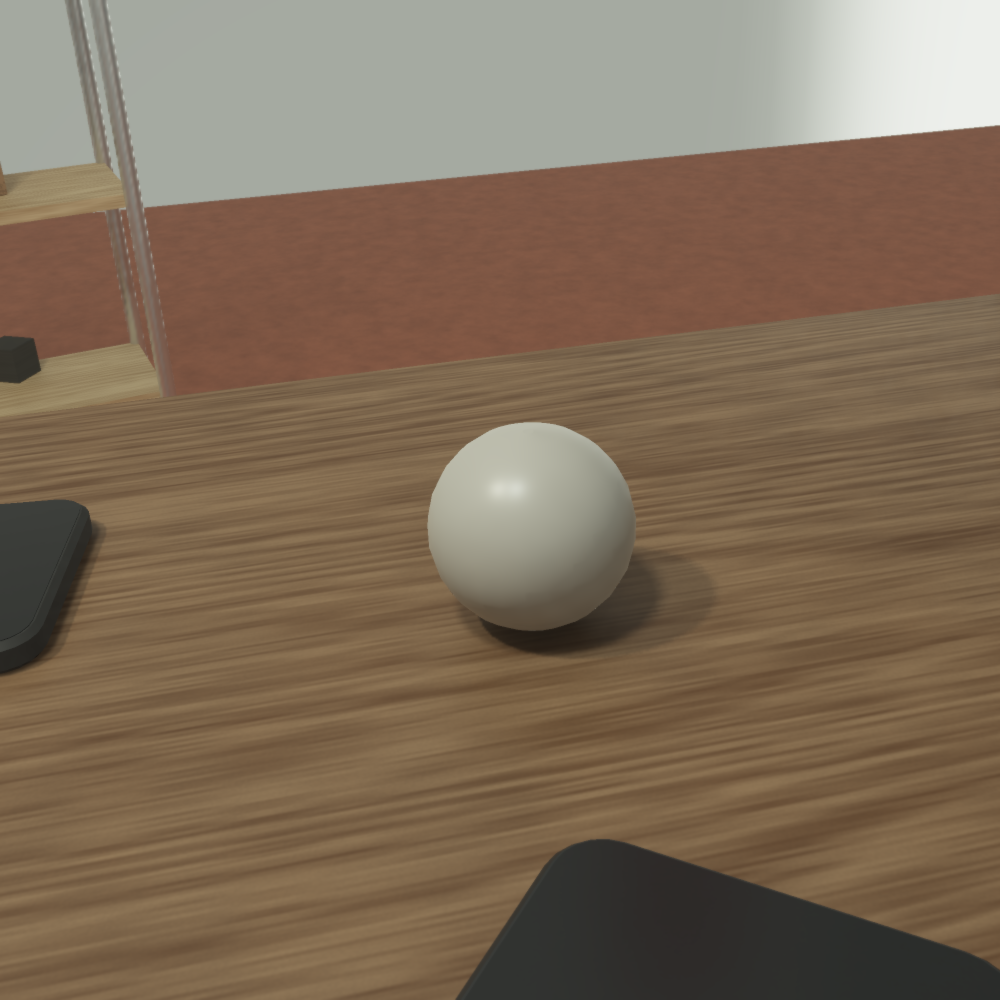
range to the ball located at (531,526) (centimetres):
25.9
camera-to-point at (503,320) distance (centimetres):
325.9
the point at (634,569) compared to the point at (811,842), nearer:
point at (811,842)
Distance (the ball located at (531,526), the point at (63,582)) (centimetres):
12.4
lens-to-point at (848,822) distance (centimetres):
22.7
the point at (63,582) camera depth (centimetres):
30.6
